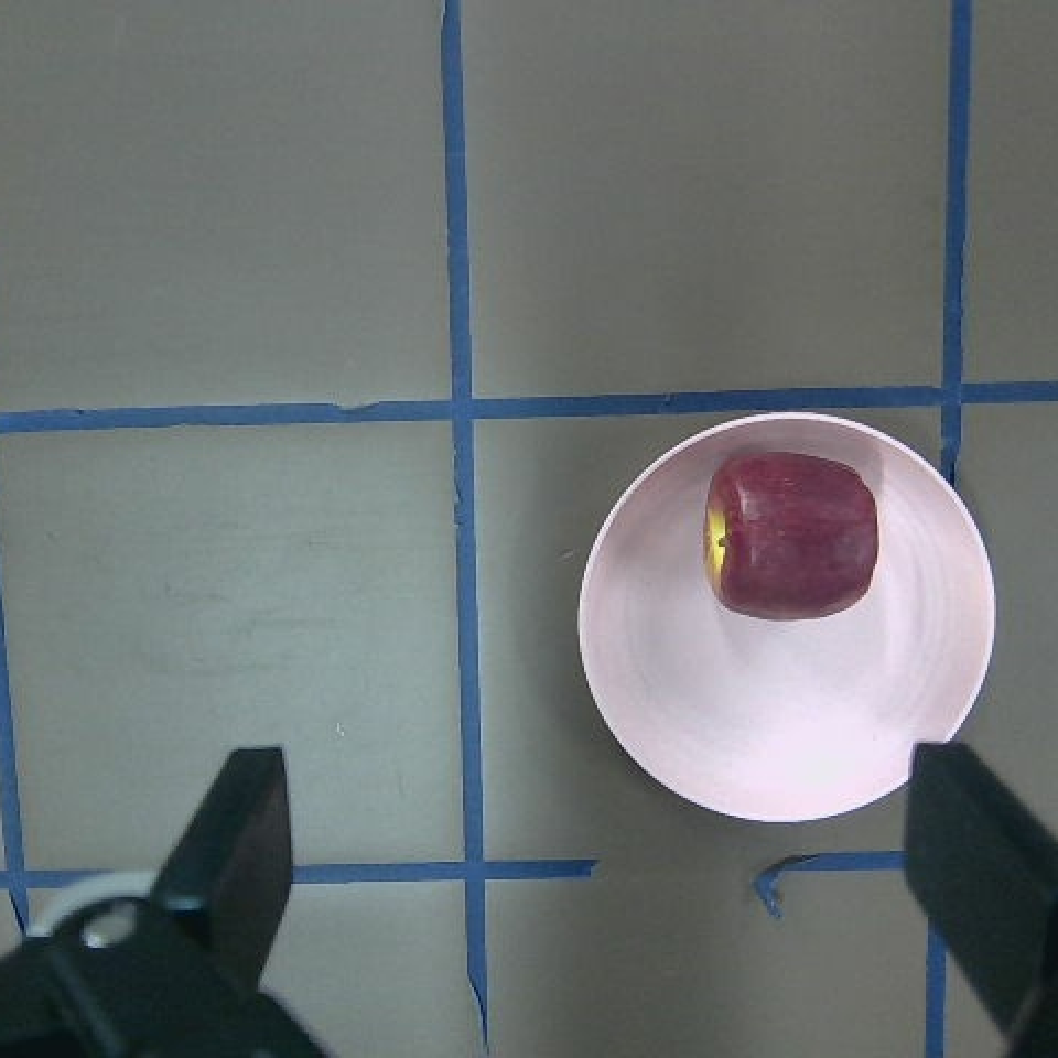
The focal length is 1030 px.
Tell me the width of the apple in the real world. Roughly 75 millimeters.
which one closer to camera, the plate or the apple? The apple.
